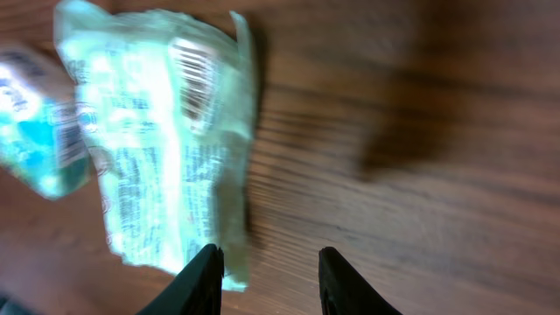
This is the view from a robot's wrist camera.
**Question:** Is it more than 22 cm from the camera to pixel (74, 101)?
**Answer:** nope

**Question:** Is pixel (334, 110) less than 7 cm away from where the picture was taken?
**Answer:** nope

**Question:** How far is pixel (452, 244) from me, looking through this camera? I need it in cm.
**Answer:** 10.5 cm

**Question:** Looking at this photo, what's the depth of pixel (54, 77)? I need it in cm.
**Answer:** 13.9 cm

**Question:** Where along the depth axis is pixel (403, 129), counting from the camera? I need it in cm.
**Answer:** 9.4 cm

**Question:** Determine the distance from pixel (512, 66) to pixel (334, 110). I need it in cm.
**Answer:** 5.0 cm

